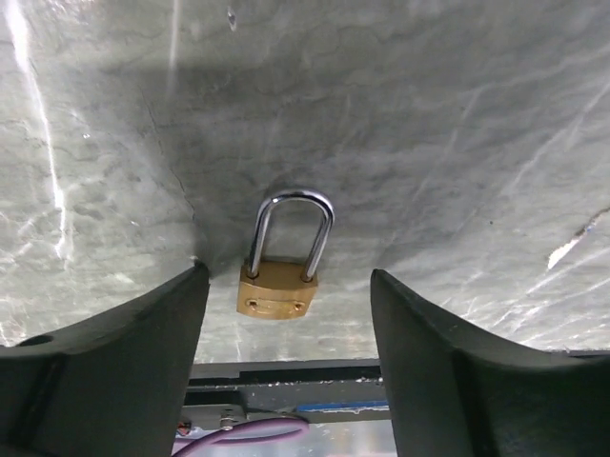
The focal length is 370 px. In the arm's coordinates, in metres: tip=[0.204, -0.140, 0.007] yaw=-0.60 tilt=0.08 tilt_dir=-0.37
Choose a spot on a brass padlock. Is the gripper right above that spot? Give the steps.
Brass padlock: at (276, 289)
Where the gripper would land: (288, 275)
Error right in the image ≈ -0.005 m
Error up in the image ≈ 0.002 m
Image right, in the arm's axes = (cos(yaw), sin(yaw)) = (cos(-0.60), sin(-0.60)) = (0.825, -0.565)
Image up, in the arm's axes = (-sin(yaw), cos(yaw)) = (0.565, 0.825)
Move = error right × image right + error up × image up = -0.005 × (0.825, -0.565) + 0.002 × (0.565, 0.825) = (-0.003, 0.004) m
Goal = tip + move = (0.204, -0.140) + (-0.003, 0.004) = (0.201, -0.136) m
Length of the move = √((-0.003)² + 0.004²) = 0.005 m
Lined up (within 0.02 m)? 0.005 < 0.02, so yes
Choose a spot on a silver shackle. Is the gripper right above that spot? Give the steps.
Silver shackle: at (310, 195)
Where the gripper would land: (288, 275)
Error right in the image ≈ 0.007 m
Error up in the image ≈ 0.043 m
Image right, in the arm's axes = (cos(yaw), sin(yaw)) = (cos(-0.60), sin(-0.60)) = (0.825, -0.565)
Image up, in the arm's axes = (-sin(yaw), cos(yaw)) = (0.565, 0.825)
Move = error right × image right + error up × image up = 0.007 × (0.825, -0.565) + 0.043 × (0.565, 0.825) = (0.030, 0.032) m
Goal = tip + move = (0.204, -0.140) + (0.030, 0.032) = (0.234, -0.108) m
Length of the move = √(0.030² + 0.032²) = 0.044 m
Lined up (within 0.02 m)? 0.044 ≥ 0.02, so no
